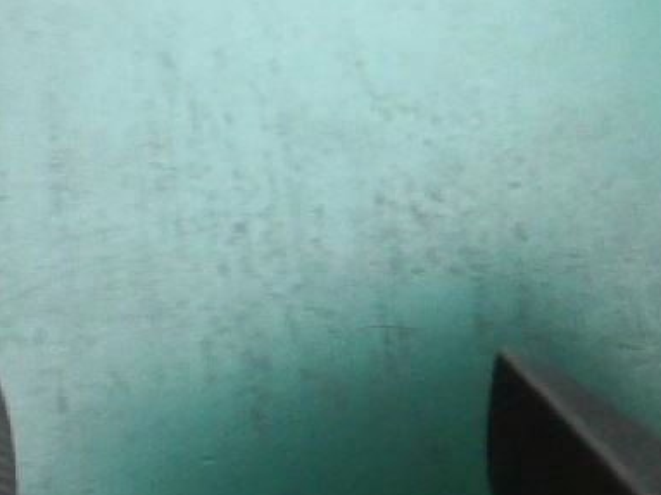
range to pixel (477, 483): 14.6 in
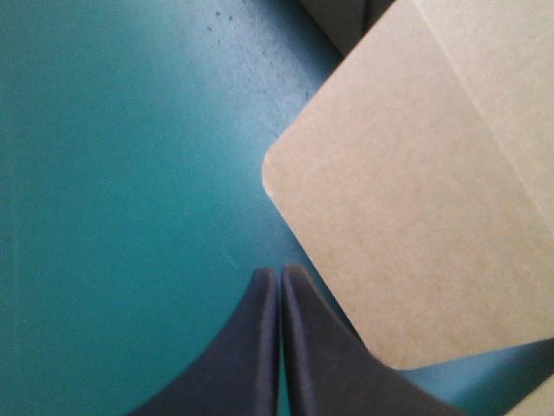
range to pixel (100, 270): 10.4 in
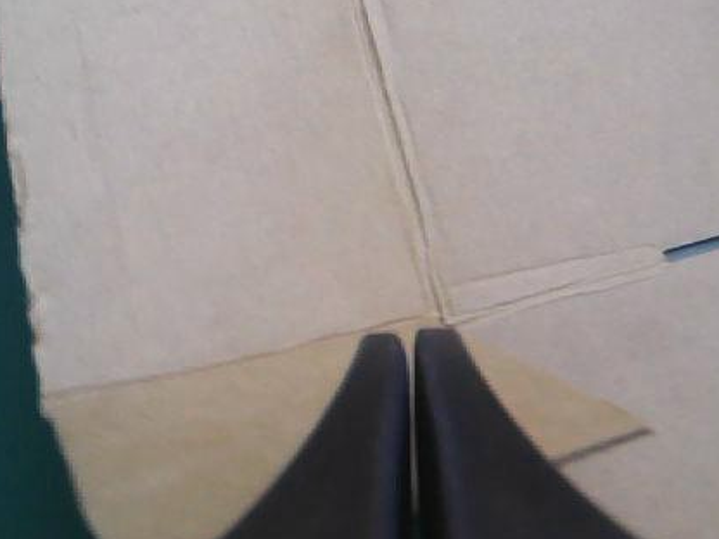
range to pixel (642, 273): 8.7 in
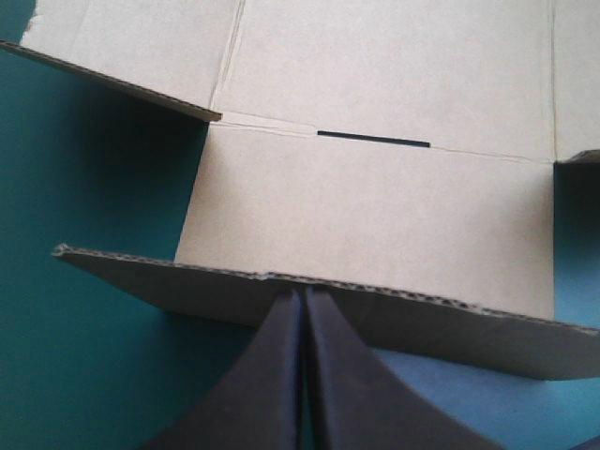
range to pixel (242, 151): 9.6 in
